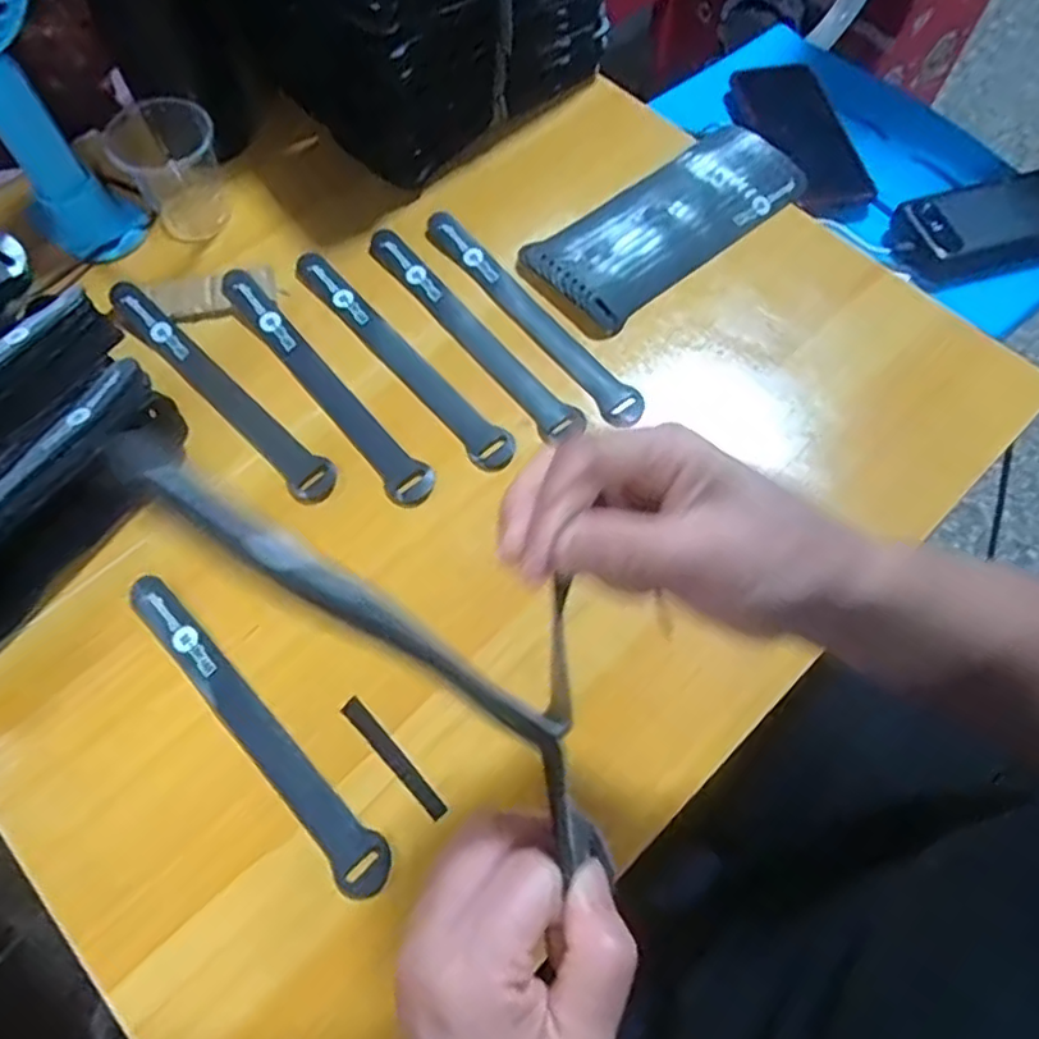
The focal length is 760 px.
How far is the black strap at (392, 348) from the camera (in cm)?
47.1
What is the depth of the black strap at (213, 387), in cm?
46.3
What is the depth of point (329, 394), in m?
0.457
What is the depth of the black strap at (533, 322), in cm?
48.5
